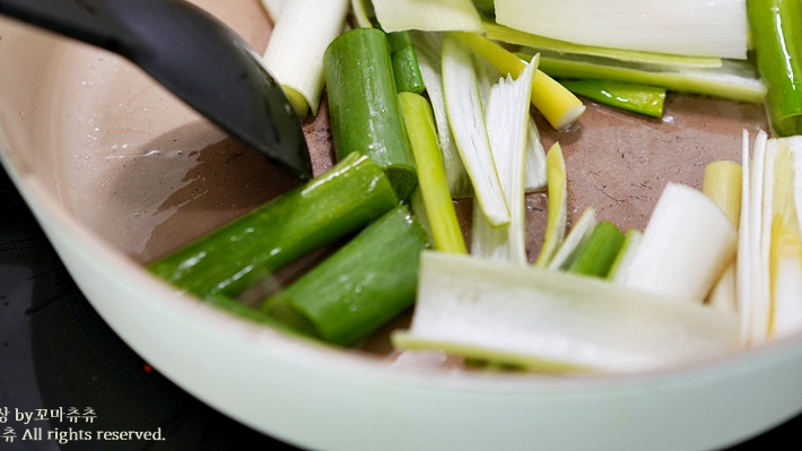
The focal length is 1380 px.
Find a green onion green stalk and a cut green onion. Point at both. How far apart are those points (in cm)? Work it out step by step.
Green onion green stalk: at (787, 29), depth ≈ 36.8 cm
Cut green onion: at (557, 319), depth ≈ 29.1 cm
Gap in the image plane ≈ 9.7 cm
Depth gap = 36.8 - 29.1 = 7.7 cm
Distance = √(gap in the image plane² + depth gap²) = √(9.7² + 7.7²) = 12.4 cm
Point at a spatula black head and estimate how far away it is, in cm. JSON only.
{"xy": [208, 69], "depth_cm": 32.0}
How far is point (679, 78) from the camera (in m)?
0.368
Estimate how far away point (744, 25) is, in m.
0.368
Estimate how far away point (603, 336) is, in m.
0.288
